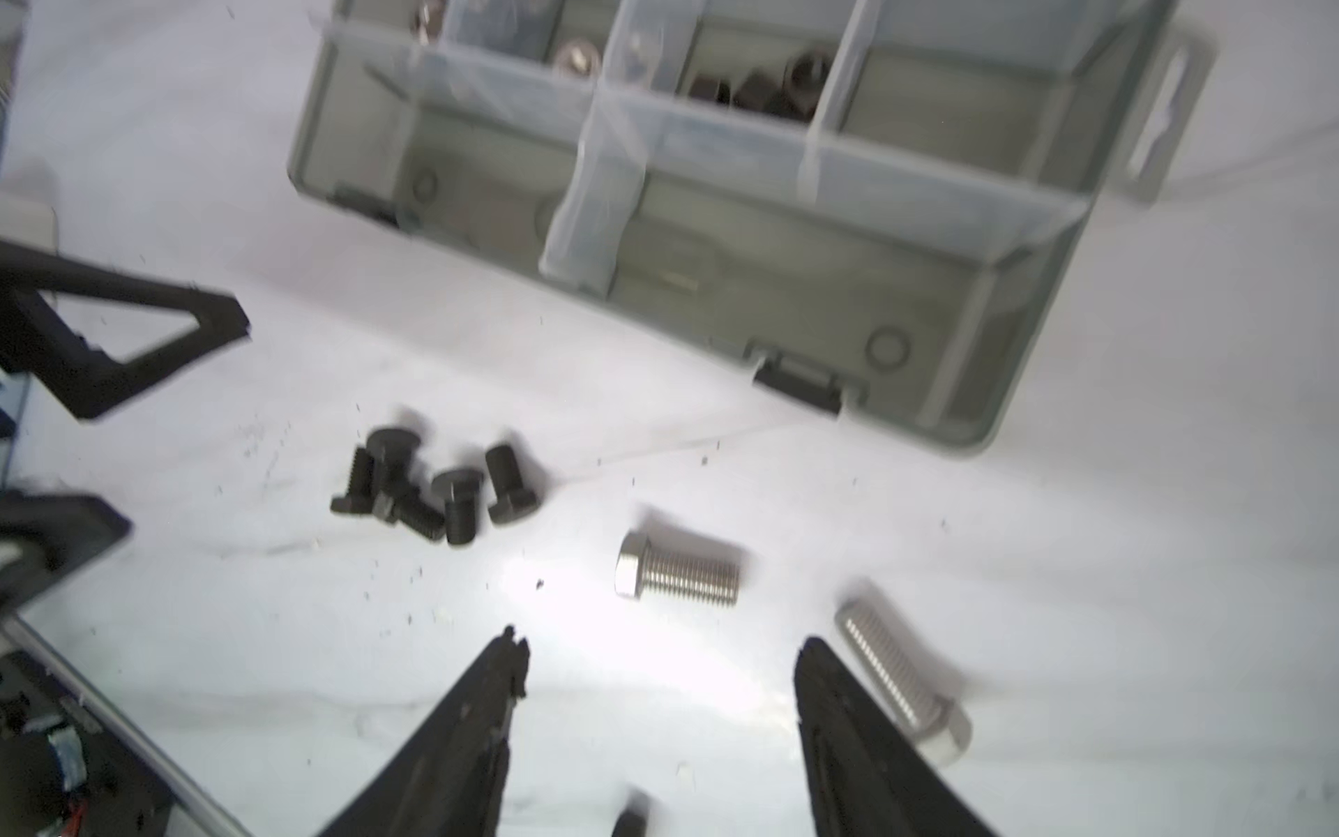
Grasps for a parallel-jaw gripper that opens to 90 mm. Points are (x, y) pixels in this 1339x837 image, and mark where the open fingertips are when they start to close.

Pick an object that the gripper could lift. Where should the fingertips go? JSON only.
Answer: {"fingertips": [[681, 615], [686, 523]]}

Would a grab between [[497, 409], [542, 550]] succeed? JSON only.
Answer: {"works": true}

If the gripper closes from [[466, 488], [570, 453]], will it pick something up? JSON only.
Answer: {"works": false, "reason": "blocked"}

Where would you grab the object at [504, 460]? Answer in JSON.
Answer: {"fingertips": [[495, 416], [536, 546]]}

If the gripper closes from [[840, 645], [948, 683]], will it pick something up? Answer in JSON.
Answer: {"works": false, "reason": "too_narrow"}

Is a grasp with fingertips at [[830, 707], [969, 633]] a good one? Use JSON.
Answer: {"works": true}

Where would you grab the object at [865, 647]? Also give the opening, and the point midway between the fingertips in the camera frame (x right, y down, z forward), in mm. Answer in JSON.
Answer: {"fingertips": [[855, 695], [931, 631]], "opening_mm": 37, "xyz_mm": [89, 94, 175]}

